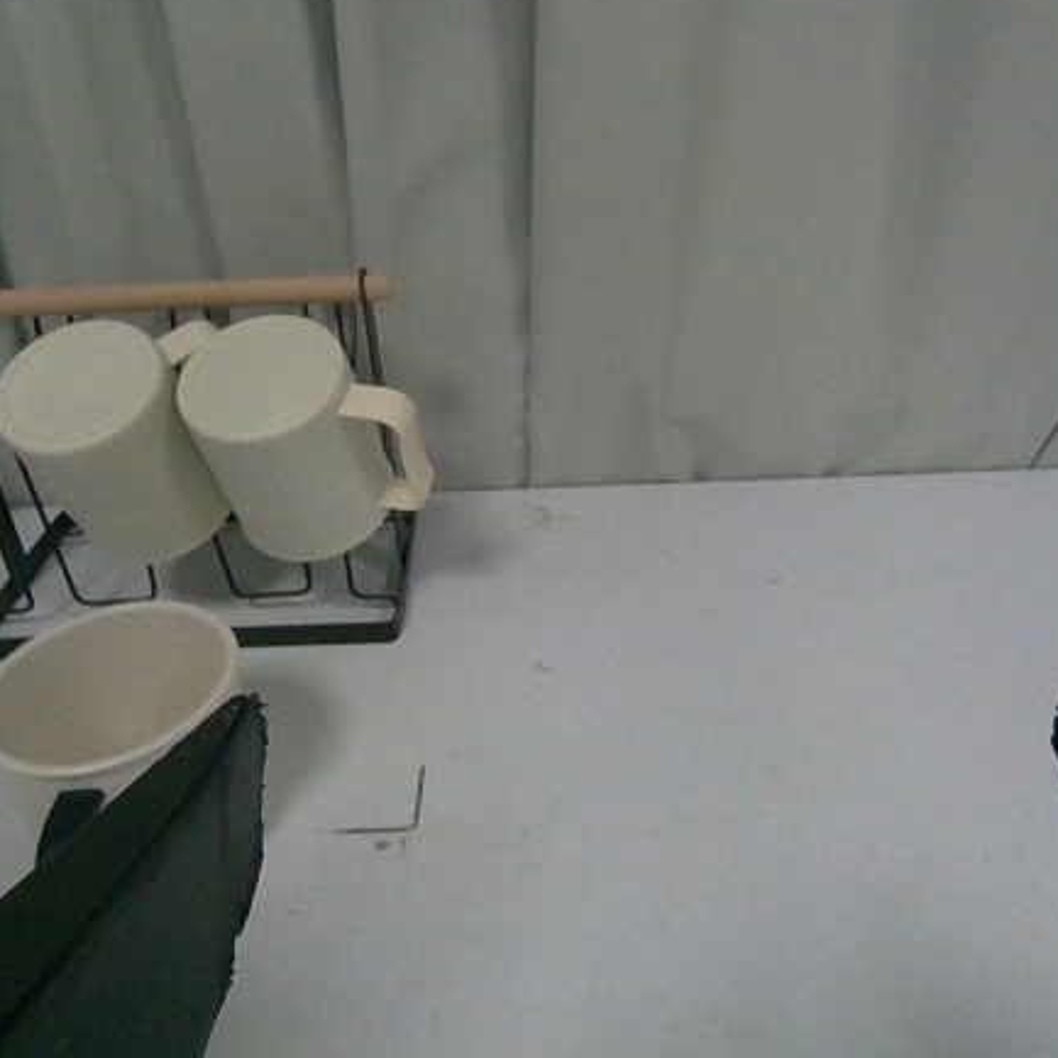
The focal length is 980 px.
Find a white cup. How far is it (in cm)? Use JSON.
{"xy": [84, 399], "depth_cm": 41.5}
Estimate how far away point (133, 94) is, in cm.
47.6
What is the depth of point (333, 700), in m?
0.475
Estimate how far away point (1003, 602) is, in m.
0.528
